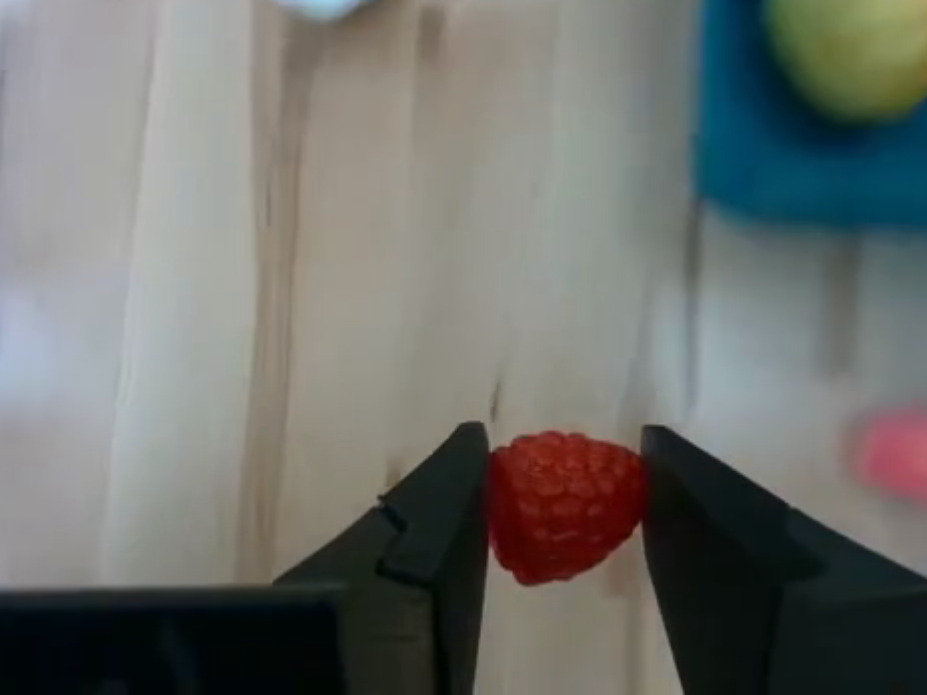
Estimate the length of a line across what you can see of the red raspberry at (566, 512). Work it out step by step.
Actual span ≈ 2.4 cm
Opposite edges: (566, 433), (566, 579)
Apparent span = 579 - 433 = 146 px
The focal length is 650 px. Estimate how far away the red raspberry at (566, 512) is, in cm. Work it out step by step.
Depth = focal length × actual span / apparent span = 650 × 2.4 / 146 = 10.7 cm
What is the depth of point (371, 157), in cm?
21.1
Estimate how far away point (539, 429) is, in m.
0.196
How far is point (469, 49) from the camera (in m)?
0.212
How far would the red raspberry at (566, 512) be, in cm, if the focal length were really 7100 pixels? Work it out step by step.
Depth = focal length × actual span / apparent span = 7100 × 2.4 / 146 = 116.7 cm
